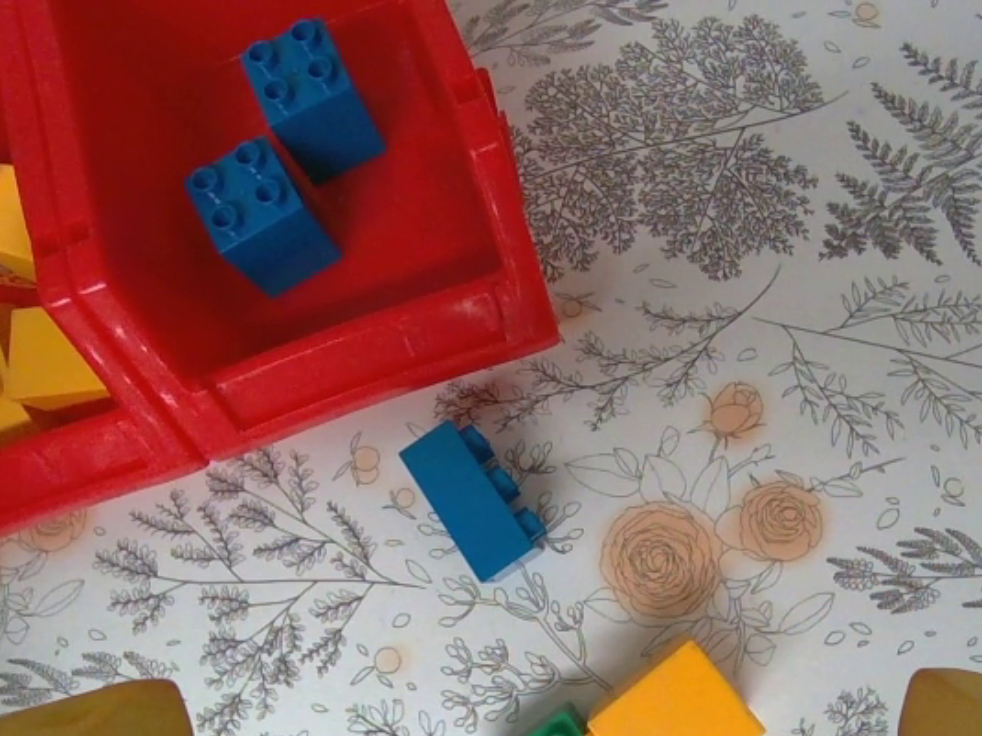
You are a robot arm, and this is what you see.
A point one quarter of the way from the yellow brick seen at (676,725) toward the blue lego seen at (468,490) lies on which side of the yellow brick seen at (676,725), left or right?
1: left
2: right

1

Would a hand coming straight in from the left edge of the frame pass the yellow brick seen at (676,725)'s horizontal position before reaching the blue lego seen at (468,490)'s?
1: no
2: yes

1

